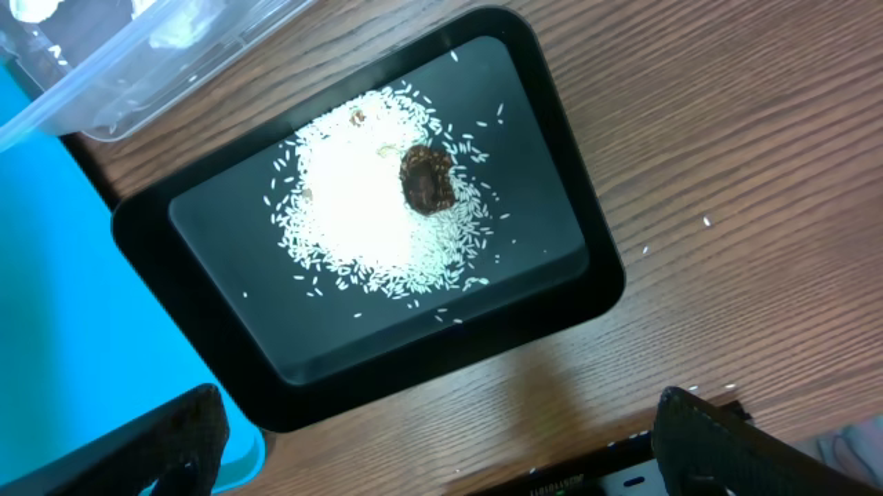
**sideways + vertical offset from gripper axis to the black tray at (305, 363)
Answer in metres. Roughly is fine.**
The in-plane displacement from the gripper axis to the black tray at (305, 363) amounts to 0.10 m to the left and 0.15 m down.

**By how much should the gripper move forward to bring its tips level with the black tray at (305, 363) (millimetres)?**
I'd say 202 mm.

